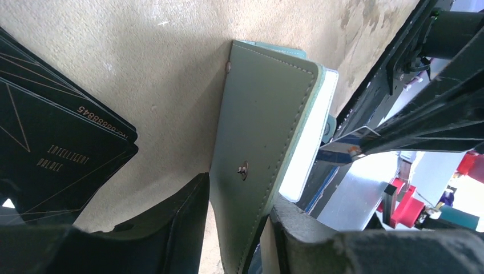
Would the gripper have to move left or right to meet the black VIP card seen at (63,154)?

Left.

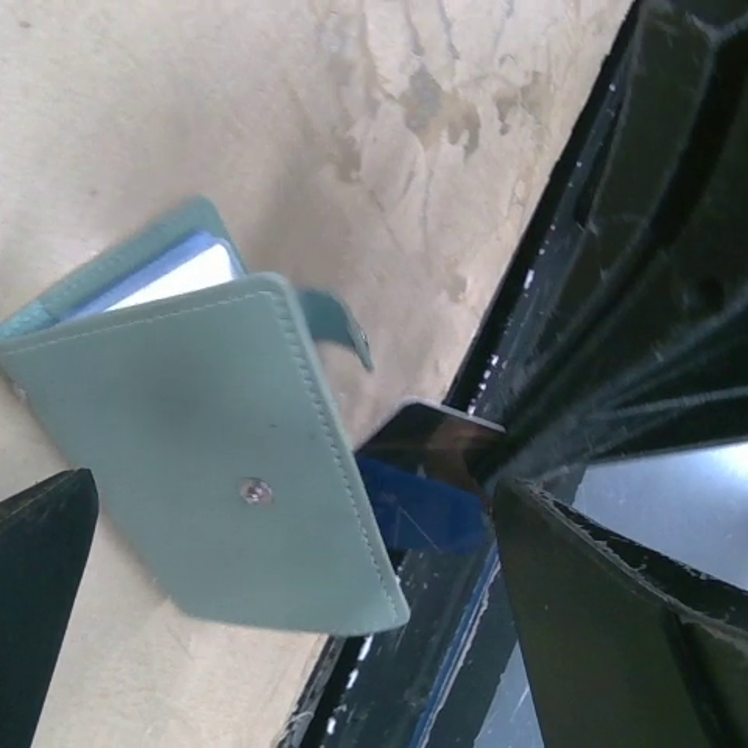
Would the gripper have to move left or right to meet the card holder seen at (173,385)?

Left.

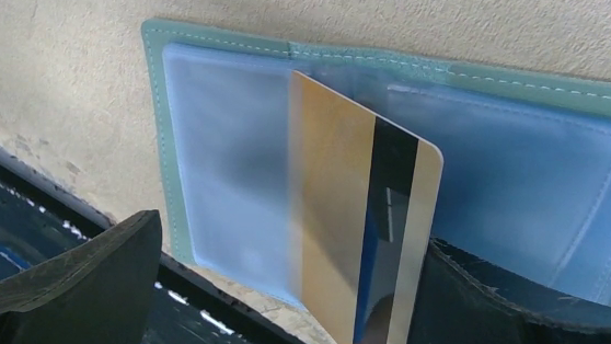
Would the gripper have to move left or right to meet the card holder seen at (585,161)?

Right.

